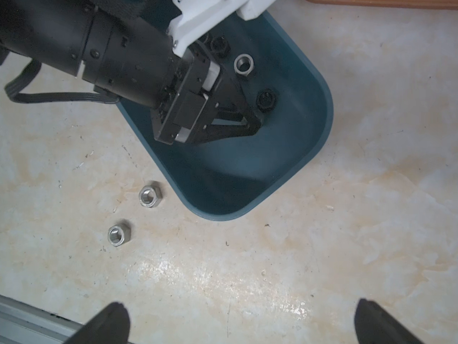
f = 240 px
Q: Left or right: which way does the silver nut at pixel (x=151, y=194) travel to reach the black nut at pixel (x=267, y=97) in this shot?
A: right
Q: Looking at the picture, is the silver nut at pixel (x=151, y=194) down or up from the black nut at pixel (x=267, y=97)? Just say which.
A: down
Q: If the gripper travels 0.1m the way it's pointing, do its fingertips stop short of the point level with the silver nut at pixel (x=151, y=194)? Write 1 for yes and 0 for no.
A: 1
